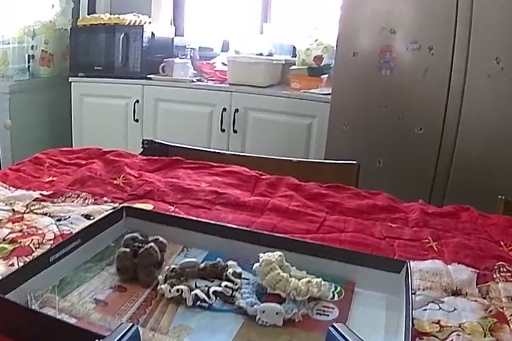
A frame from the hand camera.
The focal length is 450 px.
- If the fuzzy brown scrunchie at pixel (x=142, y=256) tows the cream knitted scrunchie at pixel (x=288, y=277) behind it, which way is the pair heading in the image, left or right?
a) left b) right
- a) left
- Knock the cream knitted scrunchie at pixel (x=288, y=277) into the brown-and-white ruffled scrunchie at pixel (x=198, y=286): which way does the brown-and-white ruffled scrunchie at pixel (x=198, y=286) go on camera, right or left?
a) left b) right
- a) left
